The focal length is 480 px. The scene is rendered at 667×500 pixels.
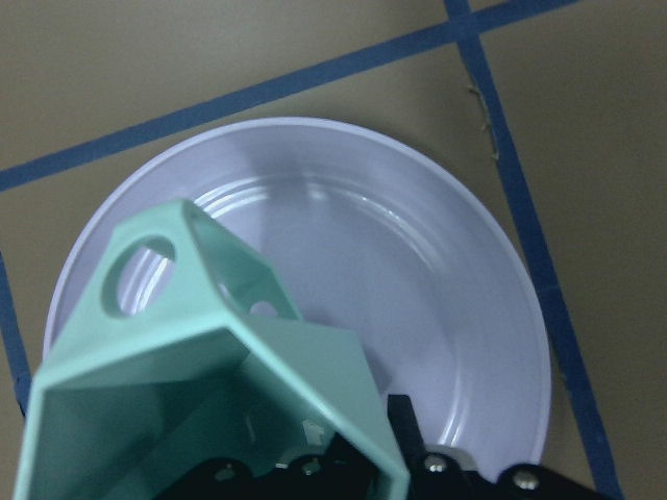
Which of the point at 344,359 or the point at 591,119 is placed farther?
the point at 591,119

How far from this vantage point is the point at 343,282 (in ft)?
0.671

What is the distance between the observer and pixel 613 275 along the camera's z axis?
198mm

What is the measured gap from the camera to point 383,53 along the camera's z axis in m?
0.212

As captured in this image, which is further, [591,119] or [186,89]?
[186,89]

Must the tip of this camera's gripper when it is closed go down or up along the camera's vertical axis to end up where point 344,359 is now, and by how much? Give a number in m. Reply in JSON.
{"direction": "up", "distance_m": 0.024}

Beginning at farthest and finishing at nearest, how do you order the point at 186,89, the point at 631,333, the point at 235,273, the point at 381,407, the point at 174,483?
the point at 186,89
the point at 631,333
the point at 235,273
the point at 381,407
the point at 174,483

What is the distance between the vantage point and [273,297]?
187mm

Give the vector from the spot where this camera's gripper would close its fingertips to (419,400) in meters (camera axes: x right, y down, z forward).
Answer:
(0.022, 0.004, 0.038)

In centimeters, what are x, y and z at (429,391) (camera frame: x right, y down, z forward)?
(3.8, 5.7, 19.8)

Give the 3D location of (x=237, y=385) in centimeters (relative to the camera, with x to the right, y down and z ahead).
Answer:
(-4.0, 5.4, 19.3)

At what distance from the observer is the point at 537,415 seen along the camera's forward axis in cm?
17.7

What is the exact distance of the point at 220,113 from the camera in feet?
0.723

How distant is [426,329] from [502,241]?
4.8cm

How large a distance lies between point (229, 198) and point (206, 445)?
99 mm

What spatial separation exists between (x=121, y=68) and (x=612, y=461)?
276 millimetres

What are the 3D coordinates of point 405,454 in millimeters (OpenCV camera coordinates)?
(17, 50, 120)

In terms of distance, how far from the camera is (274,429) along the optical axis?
19.3cm

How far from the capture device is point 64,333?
114 mm

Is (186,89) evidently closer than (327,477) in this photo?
No

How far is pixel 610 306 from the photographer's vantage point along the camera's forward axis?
198 millimetres

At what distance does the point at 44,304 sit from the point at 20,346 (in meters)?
0.024

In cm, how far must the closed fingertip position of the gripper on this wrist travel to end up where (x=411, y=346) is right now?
4.7

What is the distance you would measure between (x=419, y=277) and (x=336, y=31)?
4.52 inches

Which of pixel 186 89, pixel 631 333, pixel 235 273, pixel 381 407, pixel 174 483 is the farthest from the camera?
pixel 186 89

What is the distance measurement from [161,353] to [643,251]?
0.616 ft

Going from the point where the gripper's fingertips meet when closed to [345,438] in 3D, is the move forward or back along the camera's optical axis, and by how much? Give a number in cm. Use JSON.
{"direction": "back", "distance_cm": 3.6}
